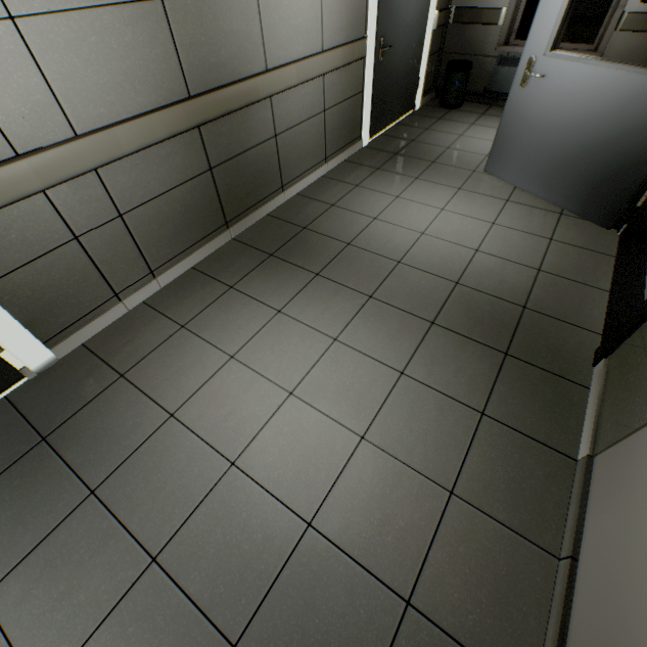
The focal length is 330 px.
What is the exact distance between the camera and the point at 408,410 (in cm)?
190

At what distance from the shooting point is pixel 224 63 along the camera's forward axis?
2.37 meters

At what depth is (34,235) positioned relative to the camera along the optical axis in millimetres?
1852

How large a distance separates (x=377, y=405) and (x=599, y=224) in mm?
2795

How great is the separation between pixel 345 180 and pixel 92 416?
10.9ft

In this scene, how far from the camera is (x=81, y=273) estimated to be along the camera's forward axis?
2.14 metres

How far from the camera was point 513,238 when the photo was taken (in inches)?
117

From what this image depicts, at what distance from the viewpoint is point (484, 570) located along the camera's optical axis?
4.59ft

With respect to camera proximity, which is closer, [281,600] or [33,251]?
[281,600]

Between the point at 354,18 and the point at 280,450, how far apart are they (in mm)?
4093

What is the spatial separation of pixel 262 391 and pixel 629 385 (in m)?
1.91

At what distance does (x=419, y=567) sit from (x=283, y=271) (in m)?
2.15

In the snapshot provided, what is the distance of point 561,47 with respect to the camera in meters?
4.62

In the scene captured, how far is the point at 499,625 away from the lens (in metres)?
1.29

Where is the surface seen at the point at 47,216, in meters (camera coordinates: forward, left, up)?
(1.87, 1.57, 0.61)

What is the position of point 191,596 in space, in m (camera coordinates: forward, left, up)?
(1.38, 0.56, -1.15)

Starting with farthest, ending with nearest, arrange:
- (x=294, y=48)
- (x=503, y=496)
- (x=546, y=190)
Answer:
(x=546, y=190) > (x=294, y=48) > (x=503, y=496)

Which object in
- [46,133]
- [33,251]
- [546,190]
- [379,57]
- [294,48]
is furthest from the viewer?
[379,57]

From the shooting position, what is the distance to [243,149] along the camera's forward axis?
111 inches

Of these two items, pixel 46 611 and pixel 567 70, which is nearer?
pixel 46 611

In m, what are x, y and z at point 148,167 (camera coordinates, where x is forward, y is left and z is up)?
(2.22, 1.19, 1.06)

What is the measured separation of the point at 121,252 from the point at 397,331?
6.62 ft
